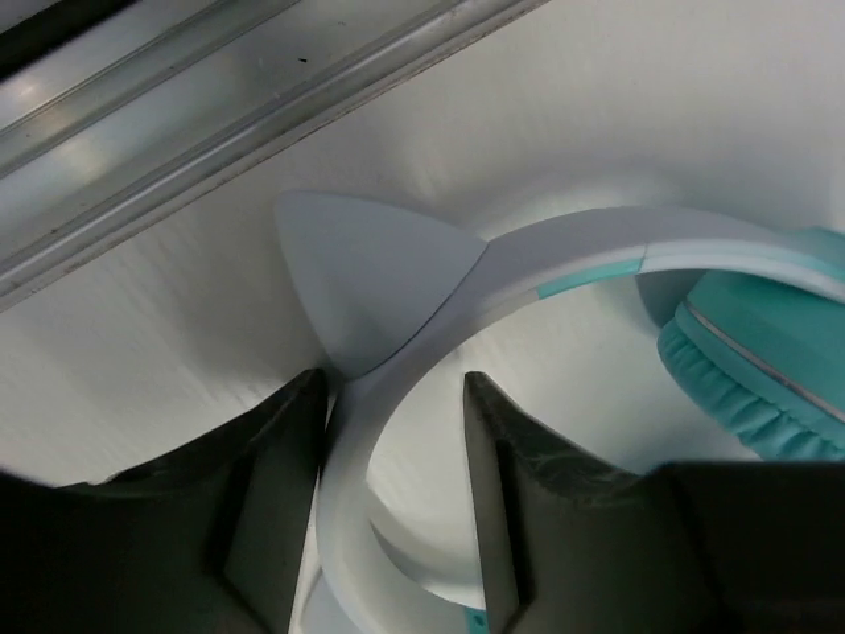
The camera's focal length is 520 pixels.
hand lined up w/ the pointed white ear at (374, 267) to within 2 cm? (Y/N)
N
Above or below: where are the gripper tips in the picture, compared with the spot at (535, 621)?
above
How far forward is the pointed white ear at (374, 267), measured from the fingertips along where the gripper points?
approx. 0.3 in
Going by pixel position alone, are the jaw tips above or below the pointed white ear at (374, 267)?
below
